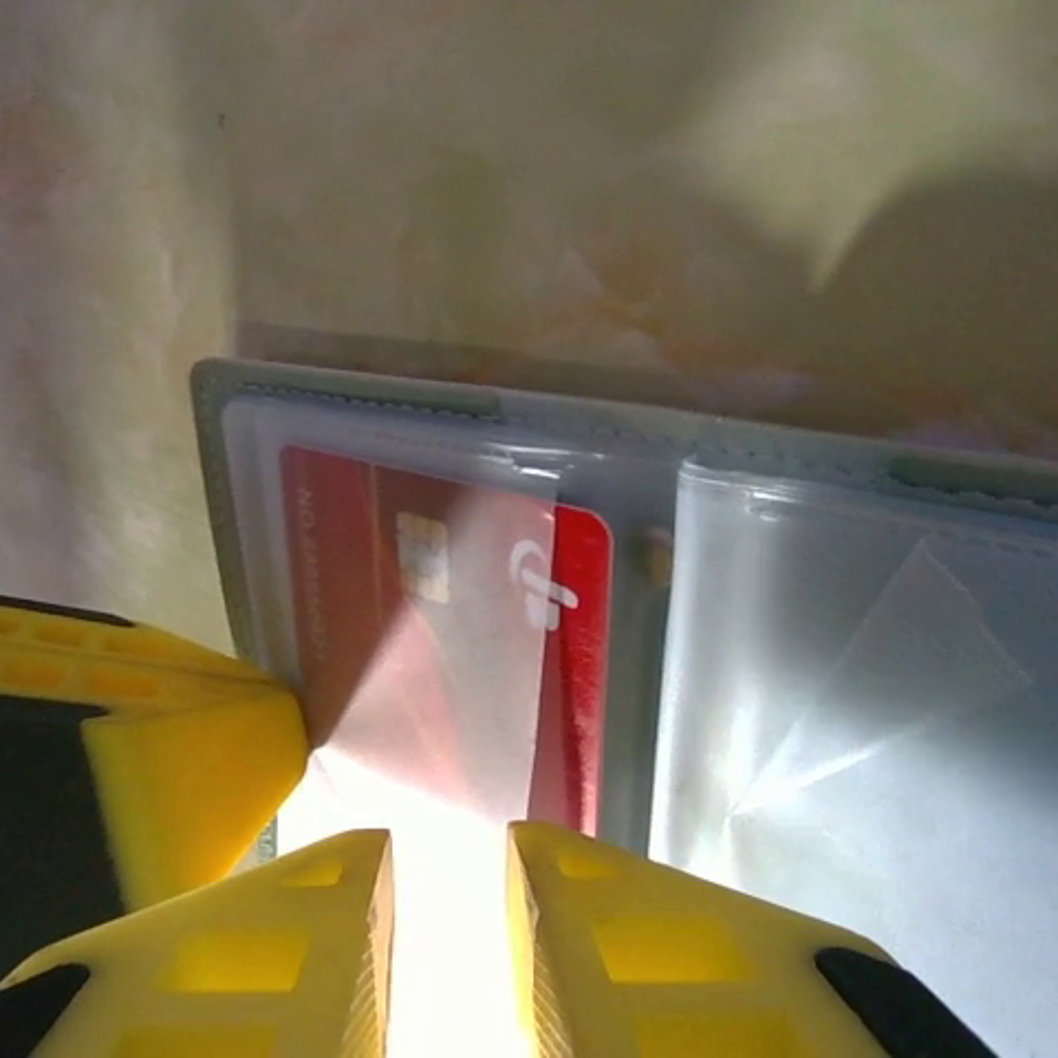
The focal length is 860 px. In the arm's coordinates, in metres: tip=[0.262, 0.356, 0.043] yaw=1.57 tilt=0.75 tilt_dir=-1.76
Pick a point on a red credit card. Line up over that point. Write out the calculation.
Red credit card: pixel (424, 591)
Where the gripper would land: (551, 789)
Offset right in the picture ~ -0.020 m
Offset up in the picture ~ 0.021 m
Picture right, in the arm's axes = (cos(yaw), sin(yaw)) = (cos(1.57), sin(1.57)) = (0.001, 1.000)
Picture up, in the arm's axes = (-sin(yaw), cos(yaw)) = (-1.000, 0.001)
Move = offset right * picture right + offset up * picture up = -0.020 * (0.001, 1.000) + 0.021 * (-1.000, 0.001) = (-0.021, -0.020) m
New position = tip + move = (0.262, 0.356) + (-0.021, -0.020) = (0.241, 0.336) m
Distance to move = sqrt((-0.021)**2 + (-0.020)**2) = 0.029 m
Lined up before moving (within 0.02 m)? 0.029 >= 0.02, so no
